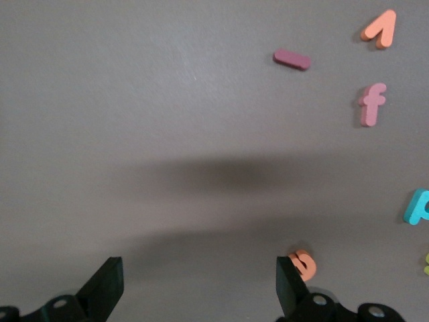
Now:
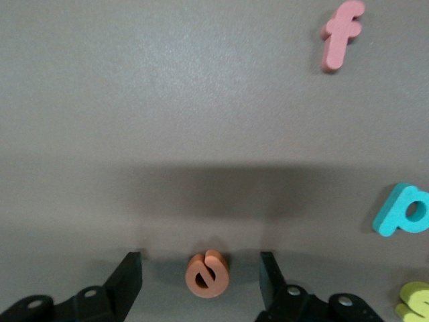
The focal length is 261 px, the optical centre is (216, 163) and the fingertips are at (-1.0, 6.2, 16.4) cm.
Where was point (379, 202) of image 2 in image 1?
[406, 202]
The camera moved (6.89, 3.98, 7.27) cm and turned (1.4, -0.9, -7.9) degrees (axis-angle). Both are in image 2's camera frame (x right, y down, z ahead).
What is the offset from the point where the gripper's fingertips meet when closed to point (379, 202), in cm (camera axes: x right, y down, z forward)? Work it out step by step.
Same point in image 1: (406, 202)
Lens distortion: small
Corrected for the turn = (406, 202) rotated by (-1.4, 0.9, 7.9) degrees = (406, 236)
Parallax in y = 236 - 202 = 34 px
Pixels from centre = 236 - 163 = 73 px
Depth = (focal length * move down - pixels from centre * move ahead) / parallax = (261 * 3.98 - 73 * 7.27) / 34 = (1038.78 - 530.71) / 34 = 508.07 / 34 = 14.9 cm
Right of the camera = (x - centre x) * depth / focal length = (379 - 216) * 14.9 / 261 = 9.3 cm
Down from the camera = (y - centre y) * depth / focal length = (202 - 163) * 14.9 / 261 = 2.2 cm
Offset = (right, down, depth) - fingertips = (9.3, 2.2, 14.9) - (-1.0, 6.2, 16.4) = (10.3, -4.0, -1.5) cm
Would the fingertips close on that exact spot? no
